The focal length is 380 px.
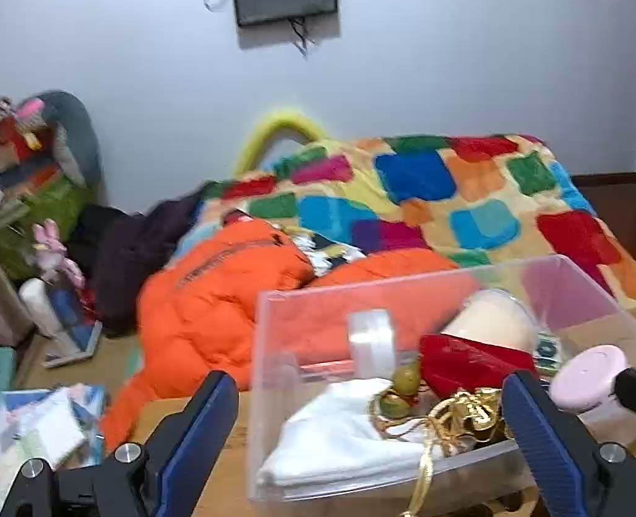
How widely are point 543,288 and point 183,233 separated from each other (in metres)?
0.731

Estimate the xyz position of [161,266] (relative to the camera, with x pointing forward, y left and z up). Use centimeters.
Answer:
(78.6, 34.6, -1.5)

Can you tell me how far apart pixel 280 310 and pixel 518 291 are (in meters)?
0.193

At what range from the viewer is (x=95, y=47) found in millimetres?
1252

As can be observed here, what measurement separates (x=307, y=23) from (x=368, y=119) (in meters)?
0.509

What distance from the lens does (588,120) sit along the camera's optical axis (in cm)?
160.4

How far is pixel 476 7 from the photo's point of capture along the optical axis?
1290mm

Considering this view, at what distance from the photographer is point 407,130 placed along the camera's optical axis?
5.325 feet

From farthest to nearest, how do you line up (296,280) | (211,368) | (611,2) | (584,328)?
(611,2), (296,280), (211,368), (584,328)

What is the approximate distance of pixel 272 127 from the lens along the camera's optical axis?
5.098 ft

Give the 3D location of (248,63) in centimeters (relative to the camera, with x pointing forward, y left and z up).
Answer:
(140.5, 30.9, 80.3)

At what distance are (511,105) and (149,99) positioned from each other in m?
1.677

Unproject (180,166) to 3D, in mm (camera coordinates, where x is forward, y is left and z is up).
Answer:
(1620, 635, 420)

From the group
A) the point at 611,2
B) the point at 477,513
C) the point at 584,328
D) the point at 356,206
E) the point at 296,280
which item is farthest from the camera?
the point at 611,2

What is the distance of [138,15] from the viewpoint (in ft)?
4.000

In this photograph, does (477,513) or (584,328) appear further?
(584,328)

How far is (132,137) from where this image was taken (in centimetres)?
150.8

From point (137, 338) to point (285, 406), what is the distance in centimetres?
68.8

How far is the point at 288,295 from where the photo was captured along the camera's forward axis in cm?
27.1

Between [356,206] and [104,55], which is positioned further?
[104,55]

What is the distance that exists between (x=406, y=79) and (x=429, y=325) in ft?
4.884

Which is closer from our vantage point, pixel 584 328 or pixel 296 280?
pixel 584 328

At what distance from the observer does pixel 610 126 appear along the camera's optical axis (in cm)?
161.8
